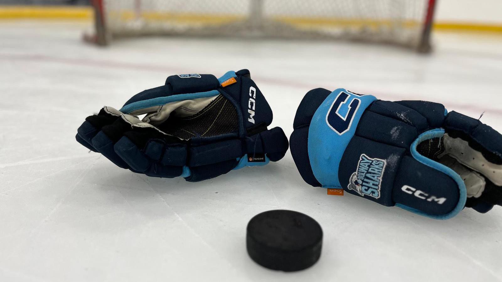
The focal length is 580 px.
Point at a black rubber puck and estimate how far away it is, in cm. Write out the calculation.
Pixel: (284, 240)
Endpoints: (246, 236), (321, 245)
Span in the image = √((321 - 246)² + (245 - 236)²) = 76 px
Physical span ≈ 8.1 cm
Depth = focal length · physical span / span in the image = 580 · 8.1 / 76 = 61.8 cm
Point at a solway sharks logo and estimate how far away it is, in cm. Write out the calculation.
Pixel: (368, 176)
Endpoints: (361, 195), (375, 158)
Span in the image = √((375 - 361)² + (195 - 158)²) = 40 px
Physical span ≈ 4.9 cm
Depth = focal length · physical span / span in the image = 580 · 4.9 / 40 = 71.0 cm
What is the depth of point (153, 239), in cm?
67.1
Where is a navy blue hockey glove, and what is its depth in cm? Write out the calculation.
Pixel: (189, 128)
Endpoints: (76, 136), (280, 128)
Span in the image = √((280 - 76)² + (136 - 128)²) = 204 px
Physical span ≈ 28.7 cm
Depth = focal length · physical span / span in the image = 580 · 28.7 / 204 = 81.6 cm
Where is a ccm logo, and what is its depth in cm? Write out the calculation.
Pixel: (423, 195)
Endpoints: (401, 187), (444, 201)
Span in the image = √((444 - 401)² + (201 - 187)²) = 45 px
Physical span ≈ 5.3 cm
Depth = focal length · physical span / span in the image = 580 · 5.3 / 45 = 68.3 cm
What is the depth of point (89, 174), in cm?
83.1
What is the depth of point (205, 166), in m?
0.79
